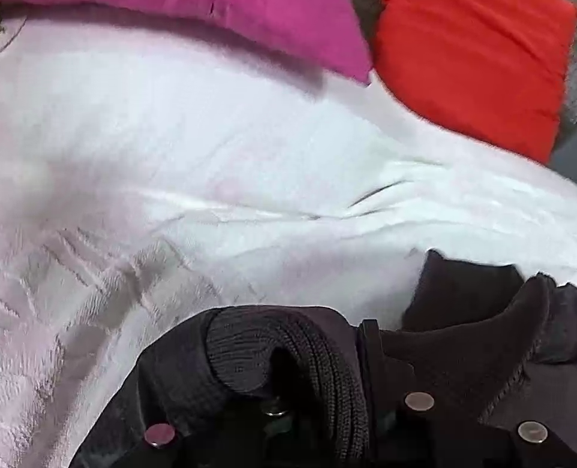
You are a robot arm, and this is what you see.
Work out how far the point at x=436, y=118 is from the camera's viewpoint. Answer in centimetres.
47.8 centimetres
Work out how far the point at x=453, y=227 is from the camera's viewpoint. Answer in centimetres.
33.2 centimetres
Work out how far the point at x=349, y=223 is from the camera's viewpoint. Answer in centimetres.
30.5 centimetres
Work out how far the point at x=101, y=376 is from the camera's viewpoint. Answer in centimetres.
17.8 centimetres
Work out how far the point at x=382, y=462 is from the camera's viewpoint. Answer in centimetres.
6.7 centimetres
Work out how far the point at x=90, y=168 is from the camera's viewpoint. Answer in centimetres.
27.3 centimetres
